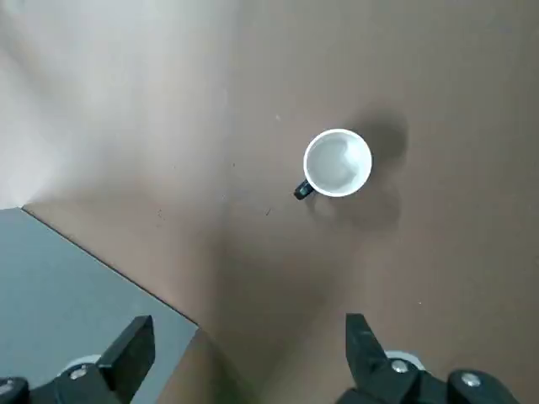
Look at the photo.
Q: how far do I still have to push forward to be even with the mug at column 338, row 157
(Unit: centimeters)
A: 39.6
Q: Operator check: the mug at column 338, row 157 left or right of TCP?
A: right
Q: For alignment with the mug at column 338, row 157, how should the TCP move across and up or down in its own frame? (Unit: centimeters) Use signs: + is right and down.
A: [11.8, -8.5]
